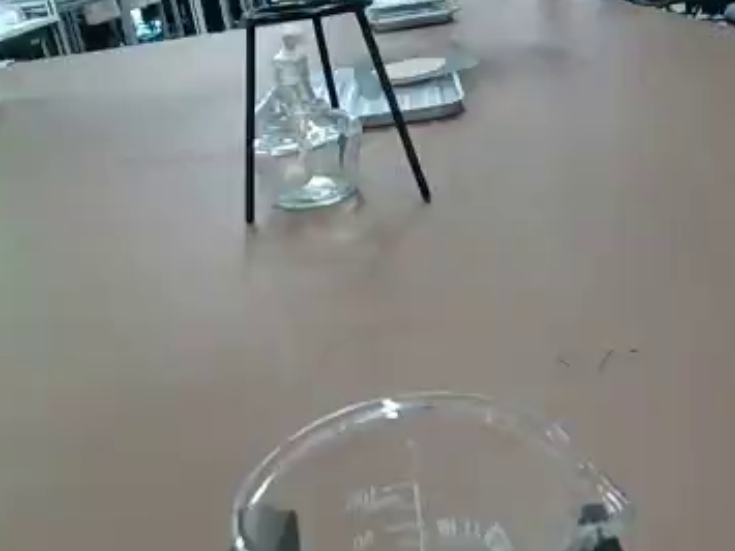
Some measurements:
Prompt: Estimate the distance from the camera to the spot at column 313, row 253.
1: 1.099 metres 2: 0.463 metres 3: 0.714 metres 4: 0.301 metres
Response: 2: 0.463 metres

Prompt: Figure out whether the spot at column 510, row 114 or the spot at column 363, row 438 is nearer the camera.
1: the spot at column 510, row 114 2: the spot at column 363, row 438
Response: 2: the spot at column 363, row 438

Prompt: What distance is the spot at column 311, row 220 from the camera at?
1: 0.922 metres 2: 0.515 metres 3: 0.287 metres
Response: 2: 0.515 metres

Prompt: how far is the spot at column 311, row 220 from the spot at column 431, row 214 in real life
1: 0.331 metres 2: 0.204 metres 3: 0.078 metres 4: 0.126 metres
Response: 3: 0.078 metres

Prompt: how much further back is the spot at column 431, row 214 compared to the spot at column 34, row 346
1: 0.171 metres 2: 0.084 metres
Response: 2: 0.084 metres

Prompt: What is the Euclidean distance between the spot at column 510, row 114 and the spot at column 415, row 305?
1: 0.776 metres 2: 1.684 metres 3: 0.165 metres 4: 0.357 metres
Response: 4: 0.357 metres

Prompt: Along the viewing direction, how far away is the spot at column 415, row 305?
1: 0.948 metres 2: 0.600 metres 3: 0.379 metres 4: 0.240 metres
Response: 3: 0.379 metres

